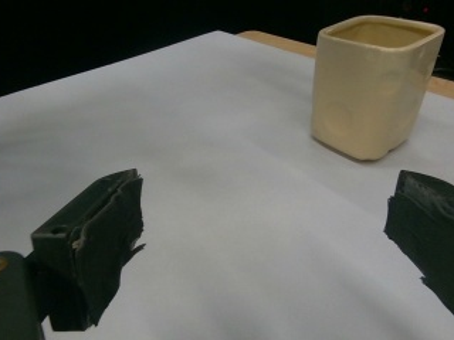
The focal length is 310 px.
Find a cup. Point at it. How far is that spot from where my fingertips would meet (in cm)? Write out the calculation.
Where the fingertips would meet: pixel (258, 187), depth: about 11.2 cm
Cup: pixel (376, 50), depth: about 22.6 cm
Forward = object depth - fingertip depth = 22.6 - 11.2 = 11.4 cm
Right of the fingertips: about 9.7 cm
Down from the fingertips: about -9.5 cm
Straight-line distance = sqrt(forward^2 + right^2 + down^2) = sqrt(11.4^2 + 9.7^2 + (-9.5)^2) = 17.7 cm
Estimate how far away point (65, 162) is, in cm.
33.3
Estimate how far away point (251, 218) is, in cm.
25.2
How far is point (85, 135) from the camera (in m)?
0.37
